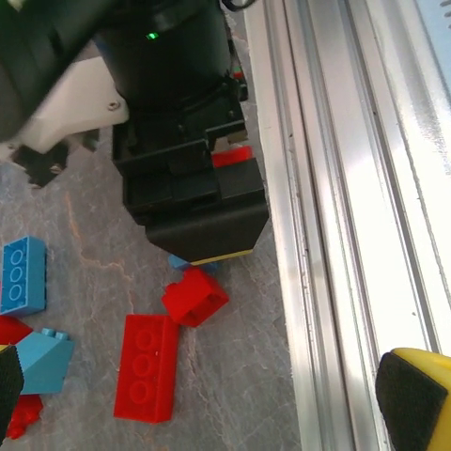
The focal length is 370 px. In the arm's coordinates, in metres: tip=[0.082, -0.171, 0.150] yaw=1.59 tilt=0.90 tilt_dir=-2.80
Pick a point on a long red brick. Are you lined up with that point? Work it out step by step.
Long red brick: pixel (147, 366)
Going straight down, the gripper lands at: (297, 369)
Offset right in the picture ≈ -0.090 m
Offset up in the picture ≈ 0.003 m
Picture right, in the arm's axes = (cos(yaw), sin(yaw)) = (cos(1.59), sin(1.59)) = (-0.019, 1.000)
Picture up, in the arm's axes = (-sin(yaw), cos(yaw)) = (-1.000, -0.019)
Move = offset right * picture right + offset up * picture up = -0.090 * (-0.019, 1.000) + 0.003 * (-1.000, -0.019) = (-0.001, -0.090) m
Target = tip + move = (0.082, -0.171) + (-0.001, -0.090) = (0.081, -0.261) m
Distance to move = sqrt((-0.001)^2 + (-0.090)^2) = 0.090 m
Lined up (within 0.02 m)? 0.090 >= 0.02, so no
